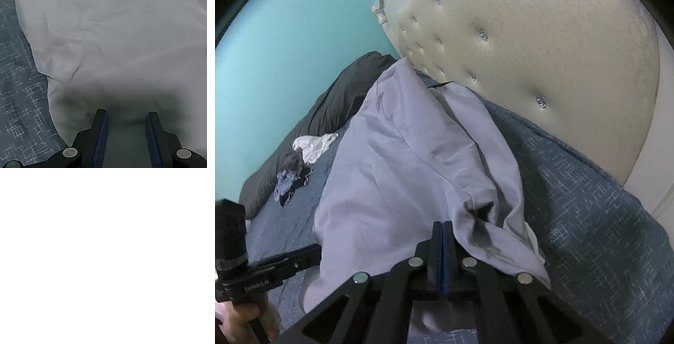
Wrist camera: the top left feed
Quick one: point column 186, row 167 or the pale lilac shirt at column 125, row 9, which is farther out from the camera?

The pale lilac shirt at column 125, row 9, by depth.

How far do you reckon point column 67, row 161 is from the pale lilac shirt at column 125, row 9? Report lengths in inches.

approx 4.6 in

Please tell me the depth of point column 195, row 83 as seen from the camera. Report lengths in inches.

Roughly 4.9 in.

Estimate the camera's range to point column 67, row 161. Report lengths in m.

It's 0.071 m away.

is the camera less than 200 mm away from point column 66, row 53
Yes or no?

yes

